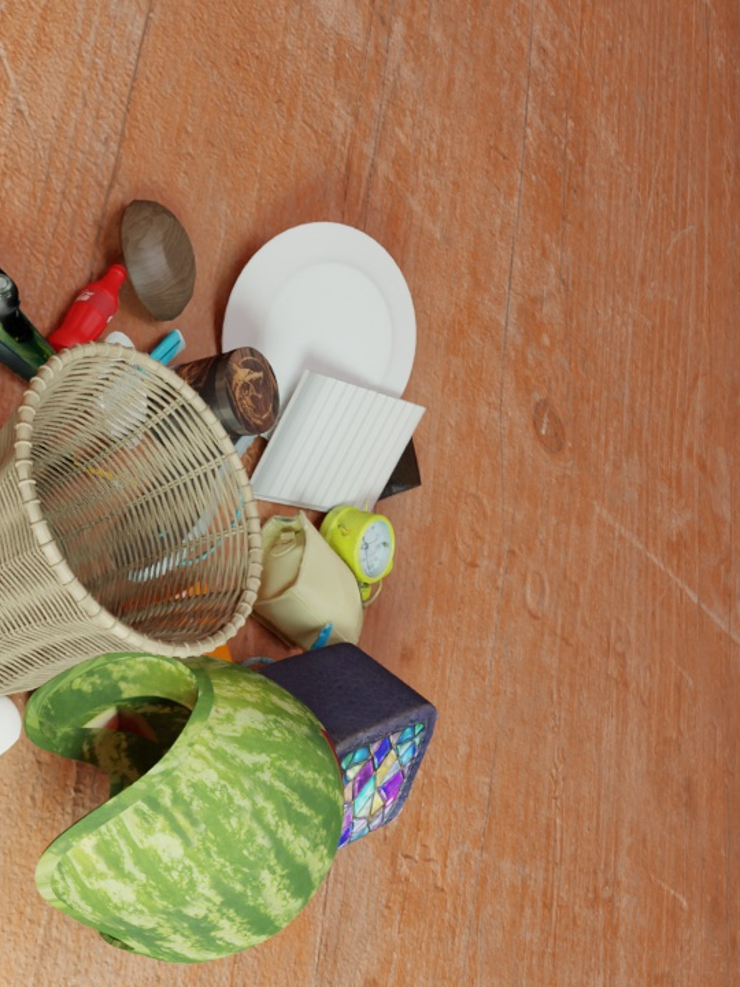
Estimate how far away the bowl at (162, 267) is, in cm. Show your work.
Edges: (142, 200), (172, 319)
Actual size ≈ 11.6 cm
Size in the image = √((172 - 142)² + (319 - 200)²) = 123 px
Focal length ≈ 1260 px
Depth = focal length × actual size / size in the image = 1260 × 11.6 / 123 = 118.8 cm
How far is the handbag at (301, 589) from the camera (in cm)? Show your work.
Edges: (304, 515), (305, 650)
Actual size ≈ 13.7 cm
Size in the image = √((305 - 304)² + (650 - 515)²) = 135 px
Depth = focal length × actual size / size in the image = 1260 × 13.7 / 135 = 127.9 cm
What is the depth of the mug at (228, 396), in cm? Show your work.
Edges: (207, 357), (269, 431)
Actual size ≈ 9.1 cm
Size in the image = √((269 - 207)² + (431 - 357)²) = 97 px
Depth = focal length × actual size / size in the image = 1260 × 9.1 / 97 = 118.2 cm
